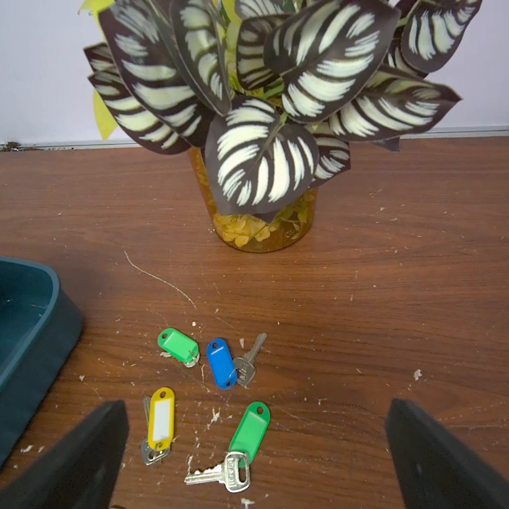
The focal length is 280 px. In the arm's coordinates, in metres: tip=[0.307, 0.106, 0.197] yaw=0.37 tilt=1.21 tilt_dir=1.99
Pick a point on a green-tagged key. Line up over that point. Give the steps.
Green-tagged key: at (174, 342)
Going straight down, the gripper lands at: (276, 487)
Offset right in the picture ≈ -0.102 m
Offset up in the picture ≈ 0.116 m
Picture right, in the arm's axes = (cos(yaw), sin(yaw)) = (cos(0.37), sin(0.37)) = (0.932, 0.362)
Picture up, in the arm's axes = (-sin(yaw), cos(yaw)) = (-0.362, 0.932)
Move = offset right × picture right + offset up × picture up = -0.102 × (0.932, 0.362) + 0.116 × (-0.362, 0.932) = (-0.137, 0.071) m
Target = tip + move = (0.307, 0.106) + (-0.137, 0.071) = (0.170, 0.177) m
Length of the move = √((-0.137)² + 0.071²) = 0.154 m
Lined up before moving (within 0.02 m)? 0.154 ≥ 0.02, so no
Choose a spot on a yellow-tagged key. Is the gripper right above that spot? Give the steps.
Yellow-tagged key: at (163, 401)
Going straight down, the gripper lands at: (276, 487)
Offset right in the picture ≈ -0.104 m
Offset up in the picture ≈ 0.061 m
Picture right, in the arm's axes = (cos(yaw), sin(yaw)) = (cos(0.37), sin(0.37)) = (0.932, 0.362)
Picture up, in the arm's axes = (-sin(yaw), cos(yaw)) = (-0.362, 0.932)
Move = offset right × picture right + offset up × picture up = -0.104 × (0.932, 0.362) + 0.061 × (-0.362, 0.932) = (-0.119, 0.019) m
Target = tip + move = (0.307, 0.106) + (-0.119, 0.019) = (0.188, 0.125) m
Length of the move = √((-0.119)² + 0.019²) = 0.121 m
Lined up (within 0.02 m)? 0.121 ≥ 0.02, so no
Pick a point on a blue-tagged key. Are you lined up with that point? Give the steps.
Blue-tagged key: at (222, 366)
Going straight down, the gripper lands at: (276, 487)
Offset right in the picture ≈ -0.048 m
Offset up in the picture ≈ 0.089 m
Picture right, in the arm's axes = (cos(yaw), sin(yaw)) = (cos(0.37), sin(0.37)) = (0.932, 0.362)
Picture up, in the arm's axes = (-sin(yaw), cos(yaw)) = (-0.362, 0.932)
Move = offset right × picture right + offset up × picture up = -0.048 × (0.932, 0.362) + 0.089 × (-0.362, 0.932) = (-0.077, 0.066) m
Target = tip + move = (0.307, 0.106) + (-0.077, 0.066) = (0.230, 0.172) m
Length of the move = √((-0.077)² + 0.066²) = 0.101 m
Lined up (within 0.02 m)? 0.101 ≥ 0.02, so no
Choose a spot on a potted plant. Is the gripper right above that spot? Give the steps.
Potted plant: at (253, 85)
Going straight down, the gripper lands at: (276, 487)
Offset right in the picture ≈ 0.007 m (measured in the arm's xy plane; from this camera angle, the point appears left of the landing spot)
Offset up in the picture ≈ 0.141 m
Picture right, in the arm's axes = (cos(yaw), sin(yaw)) = (cos(0.37), sin(0.37)) = (0.932, 0.362)
Picture up, in the arm's axes = (-sin(yaw), cos(yaw)) = (-0.362, 0.932)
Move = offset right × picture right + offset up × picture up = 0.007 × (0.932, 0.362) + 0.141 × (-0.362, 0.932) = (-0.045, 0.134) m
Target = tip + move = (0.307, 0.106) + (-0.045, 0.134) = (0.262, 0.240) m
Length of the move = √((-0.045)² + 0.134²) = 0.141 m
Lined up (within 0.02 m)? 0.141 ≥ 0.02, so no
